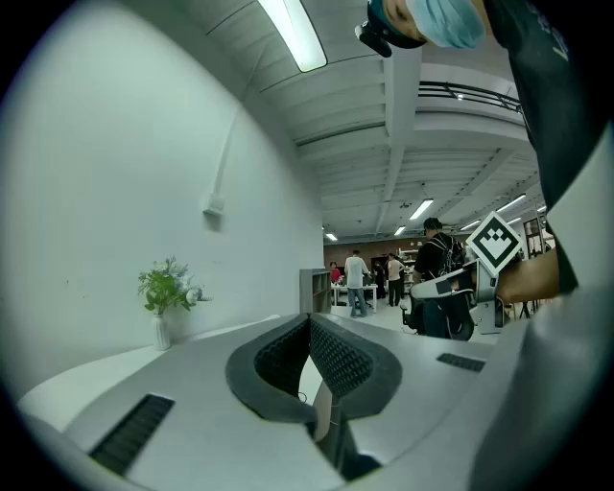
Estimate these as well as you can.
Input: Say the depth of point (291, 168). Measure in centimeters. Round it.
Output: Roughly 157 centimeters.
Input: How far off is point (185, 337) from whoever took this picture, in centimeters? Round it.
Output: That's 44 centimeters.
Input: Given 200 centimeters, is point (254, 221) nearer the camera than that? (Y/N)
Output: Y.
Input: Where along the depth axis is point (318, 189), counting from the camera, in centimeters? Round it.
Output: Looks like 265 centimeters.
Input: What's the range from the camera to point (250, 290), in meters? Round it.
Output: Roughly 0.87 meters from the viewpoint.
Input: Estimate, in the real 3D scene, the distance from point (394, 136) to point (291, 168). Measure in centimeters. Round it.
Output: approx 128 centimeters
